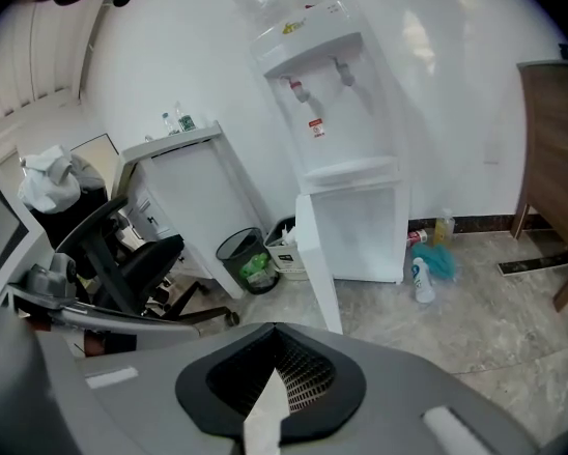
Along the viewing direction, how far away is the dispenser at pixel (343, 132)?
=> 34.7 centimeters
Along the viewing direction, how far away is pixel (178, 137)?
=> 51.3 centimeters
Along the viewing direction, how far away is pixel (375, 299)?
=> 48.0 centimeters
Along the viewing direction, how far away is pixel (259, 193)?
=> 85.4 centimeters
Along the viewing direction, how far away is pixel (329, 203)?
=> 45.9 centimeters
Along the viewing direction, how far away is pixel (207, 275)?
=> 65.9 centimeters
